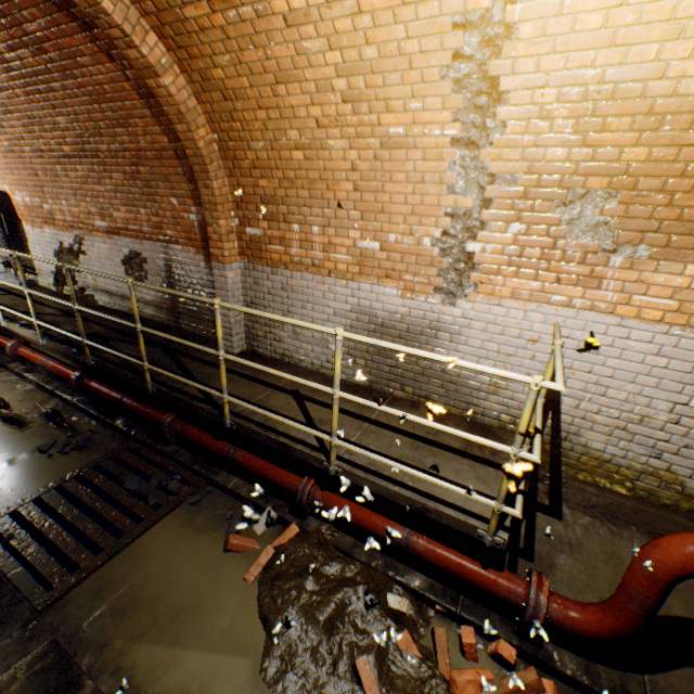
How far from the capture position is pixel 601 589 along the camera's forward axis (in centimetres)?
293

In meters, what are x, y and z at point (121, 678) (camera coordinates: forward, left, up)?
(2.39, 1.55, -2.28)

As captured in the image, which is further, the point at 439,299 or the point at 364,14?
the point at 439,299

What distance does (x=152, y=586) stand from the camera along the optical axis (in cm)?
295

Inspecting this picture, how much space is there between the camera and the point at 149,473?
13.4 ft

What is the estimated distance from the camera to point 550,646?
2592mm

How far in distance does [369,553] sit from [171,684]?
168 centimetres

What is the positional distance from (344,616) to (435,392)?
2229mm

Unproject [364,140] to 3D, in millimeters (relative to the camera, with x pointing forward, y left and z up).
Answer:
(3133, -162, 1865)

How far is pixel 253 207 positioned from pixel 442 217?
2301mm

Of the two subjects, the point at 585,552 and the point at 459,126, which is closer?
the point at 459,126

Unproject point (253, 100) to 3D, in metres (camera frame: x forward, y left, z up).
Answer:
(3.33, 0.90, 2.37)

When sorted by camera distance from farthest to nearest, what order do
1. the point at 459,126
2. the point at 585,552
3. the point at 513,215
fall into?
the point at 585,552
the point at 513,215
the point at 459,126

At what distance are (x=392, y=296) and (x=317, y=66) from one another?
2.10 metres

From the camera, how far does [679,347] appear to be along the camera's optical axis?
107 inches

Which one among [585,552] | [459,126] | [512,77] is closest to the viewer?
[512,77]

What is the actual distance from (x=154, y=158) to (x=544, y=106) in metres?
4.52

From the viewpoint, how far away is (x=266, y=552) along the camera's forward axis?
3.17m

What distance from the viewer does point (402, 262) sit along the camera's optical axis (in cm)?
356

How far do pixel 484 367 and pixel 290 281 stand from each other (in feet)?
9.45

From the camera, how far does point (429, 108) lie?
2.72 m

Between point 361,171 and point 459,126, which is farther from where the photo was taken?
point 361,171

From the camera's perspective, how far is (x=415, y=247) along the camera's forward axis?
344cm
